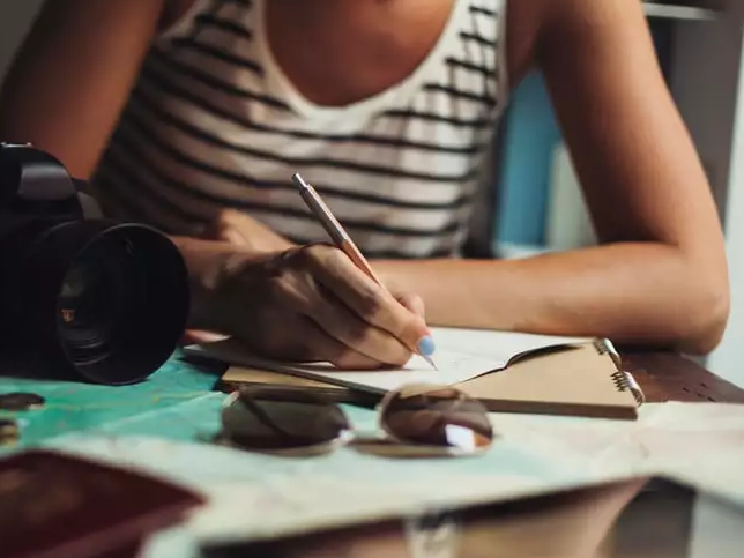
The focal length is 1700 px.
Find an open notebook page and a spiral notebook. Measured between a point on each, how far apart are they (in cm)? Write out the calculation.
Open notebook page: at (417, 370), depth: about 83.9 cm
Spiral notebook: at (522, 381), depth: about 82.1 cm
Difference in the image plane: about 4.9 cm
Depth difference = 83.9 - 82.1 = 1.8 cm
Straight-line distance = sqrt(difference in the image plane^2 + depth difference^2) = sqrt(4.9^2 + 1.8^2) = 5.2 cm
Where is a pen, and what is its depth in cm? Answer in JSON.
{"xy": [340, 235], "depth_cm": 83.6}
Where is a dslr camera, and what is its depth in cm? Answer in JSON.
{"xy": [9, 275], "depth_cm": 81.6}
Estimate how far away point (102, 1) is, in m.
1.01
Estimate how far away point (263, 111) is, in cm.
108.2
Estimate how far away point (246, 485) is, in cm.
67.9
